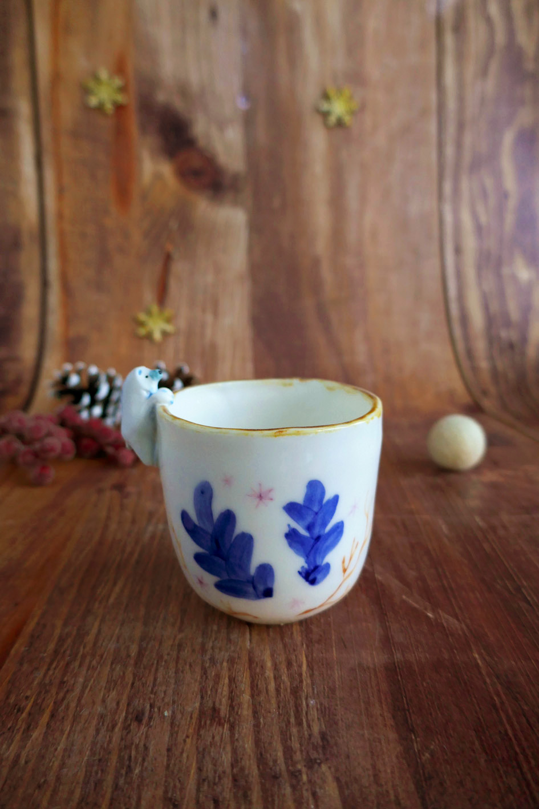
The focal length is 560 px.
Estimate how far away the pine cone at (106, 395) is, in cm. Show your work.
Opposite edges: (51, 383), (197, 382)
Actual size ≈ 11.0 cm
Size in pixels = sqrt((197 - 51)^2 + (383 - 382)^2) = 146 px
Distance = focal length * actual size / size in pixels = 560 * 11.0 / 146 = 42.2 cm
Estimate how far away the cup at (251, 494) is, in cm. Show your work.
Opposite edges: (121, 432), (381, 432)
Actual size ≈ 9.2 cm
Size in pixels = 381 - 121 = 260 px
Distance = focal length * actual size / size in pixels = 560 * 9.2 / 260 = 19.8 cm
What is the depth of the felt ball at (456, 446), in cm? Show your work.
Opposite edges: (426, 442), (487, 442)
Actual size ≈ 3.5 cm
Size in pixels = 487 - 426 = 61 px
Distance = focal length * actual size / size in pixels = 560 * 3.5 / 61 = 32.1 cm
